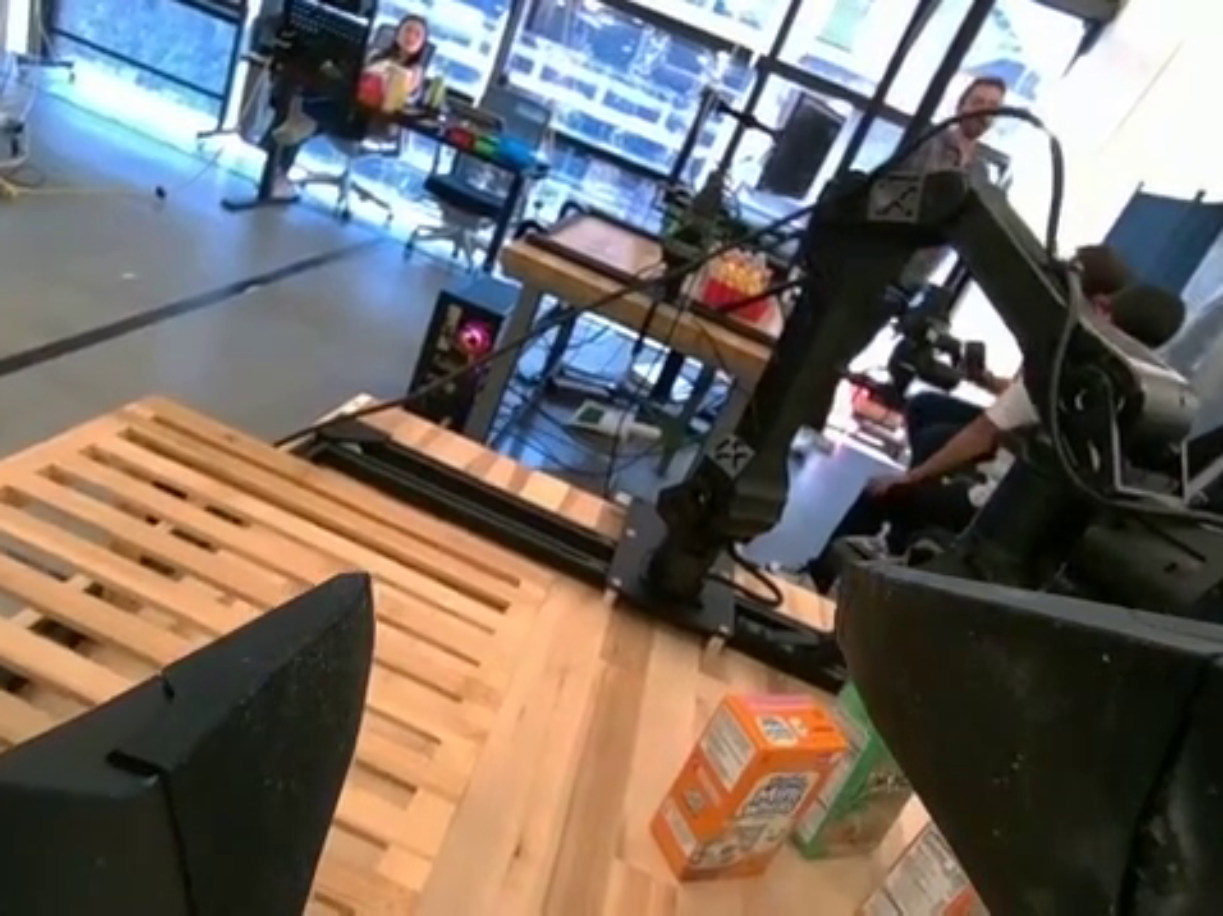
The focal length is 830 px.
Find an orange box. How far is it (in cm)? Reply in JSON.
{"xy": [766, 750], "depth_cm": 47.0}
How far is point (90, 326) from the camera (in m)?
2.630
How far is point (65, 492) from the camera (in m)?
0.368
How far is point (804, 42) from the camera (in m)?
3.772
